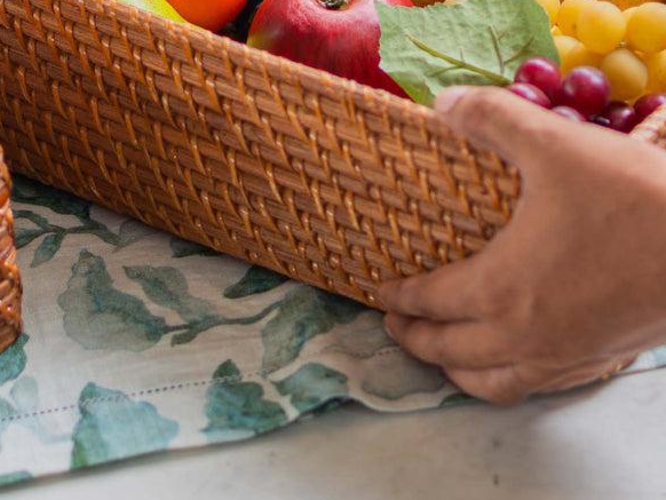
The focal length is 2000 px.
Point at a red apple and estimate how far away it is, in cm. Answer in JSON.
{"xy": [330, 23], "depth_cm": 75.5}
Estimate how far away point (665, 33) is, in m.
0.724
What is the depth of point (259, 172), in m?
0.722
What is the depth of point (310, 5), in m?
0.762
